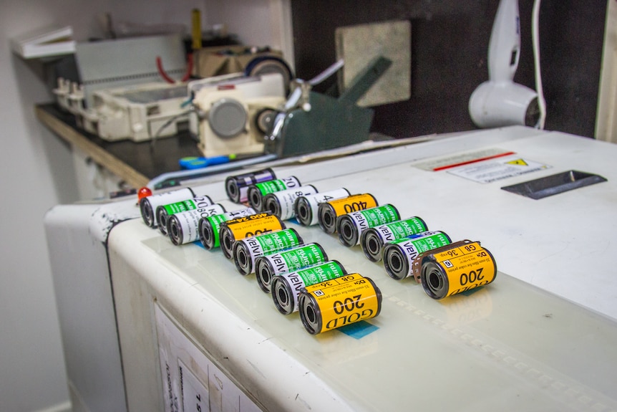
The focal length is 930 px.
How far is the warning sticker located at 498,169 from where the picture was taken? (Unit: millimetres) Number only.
1100
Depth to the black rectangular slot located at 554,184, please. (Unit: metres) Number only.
1.056
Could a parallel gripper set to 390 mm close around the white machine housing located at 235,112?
yes
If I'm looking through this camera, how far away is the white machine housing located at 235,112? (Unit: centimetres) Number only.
154.0
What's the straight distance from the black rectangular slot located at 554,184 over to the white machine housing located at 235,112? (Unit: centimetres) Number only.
64.2
